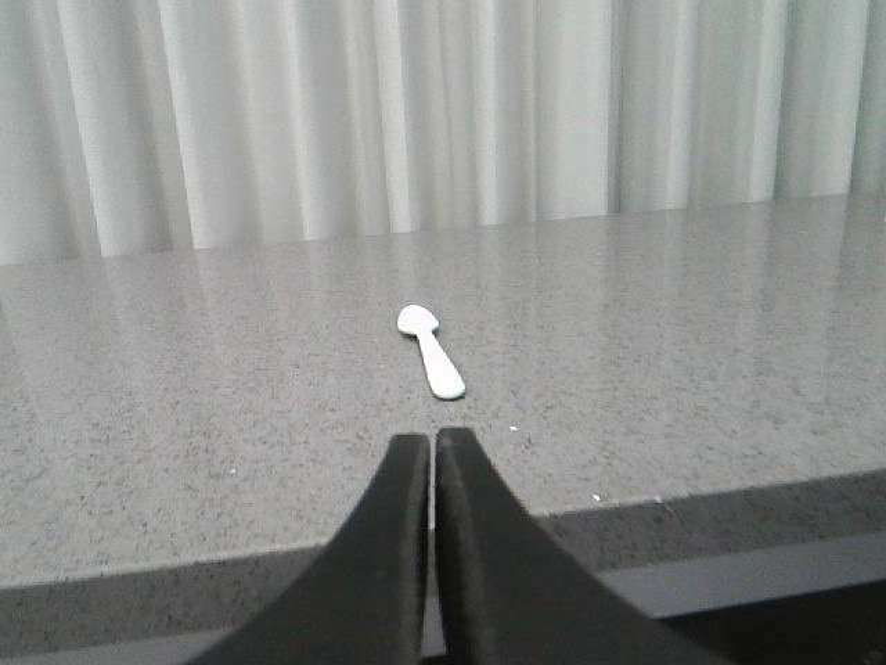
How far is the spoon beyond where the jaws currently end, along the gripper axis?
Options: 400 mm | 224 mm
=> 400 mm
